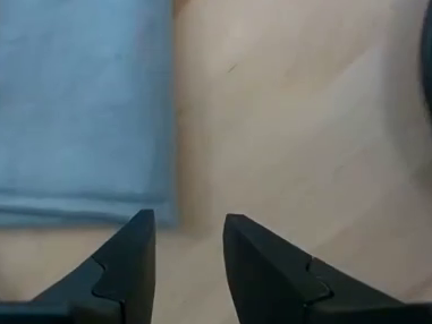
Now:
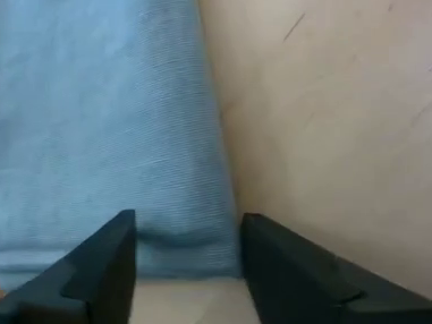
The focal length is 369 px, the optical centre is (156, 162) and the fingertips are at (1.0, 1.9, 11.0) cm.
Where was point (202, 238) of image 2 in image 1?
[150, 196]
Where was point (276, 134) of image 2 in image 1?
[208, 135]
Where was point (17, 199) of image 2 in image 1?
[1, 155]
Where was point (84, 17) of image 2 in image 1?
[83, 21]
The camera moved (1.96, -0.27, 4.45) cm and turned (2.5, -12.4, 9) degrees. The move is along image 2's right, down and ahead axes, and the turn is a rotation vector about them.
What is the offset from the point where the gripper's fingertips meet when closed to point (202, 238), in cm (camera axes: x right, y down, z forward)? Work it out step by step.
Match in image 1: (150, 196)
Lens distortion: small
With the camera's turn undone = (150, 196) rotated by (-2.5, 12.4, -9) degrees = (238, 207)
Shift in x = 238 - 202 = 36 px
Pixels from centre = 238 - 156 = 82 px
Depth = (focal length * move right - pixels from centre * move ahead) / shift = (369 * 1.96 - 82 * 4.45) / 36 = (723.24 - 364.9) / 36 = 358.34 / 36 = 10.0 cm
Right of the camera = (x - centre x) * depth / focal length = (202 - 156) * 10.0 / 369 = 1.2 cm
Down from the camera = (y - centre y) * depth / focal length = (238 - 162) * 10.0 / 369 = 2.1 cm
Offset = (right, down, depth) - fingertips = (1.2, 2.1, 10.0) - (1.0, 1.9, 11.0) = (0.2, 0.2, -1.0) cm
Between the fingers? yes
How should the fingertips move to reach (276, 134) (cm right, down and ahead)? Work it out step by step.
Match in image 1: (208, 135)
Lens distortion: small
With the camera's turn undone = (208, 135) rotated by (-2.5, 12.4, -9) degrees = (289, 135)
Shift in x = 289 - 276 = 13 px
Pixels from centre = 289 - 156 = 133 px
Depth = (focal length * move right - pixels from centre * move ahead) / shift = (369 * 1.96 - 133 * 4.45) / 13 = (723.24 - 591.85) / 13 = 131.39 / 13 = 10.1 cm
Right of the camera = (x - centre x) * depth / focal length = (276 - 156) * 10.1 / 369 = 3.3 cm
Down from the camera = (y - centre y) * depth / focal length = (134 - 162) * 10.1 / 369 = -0.8 cm
Offset = (right, down, depth) - fingertips = (3.3, -0.8, 10.1) - (1.0, 1.9, 11.0) = (2.3, -2.7, -0.9) cm
Between the fingers? no
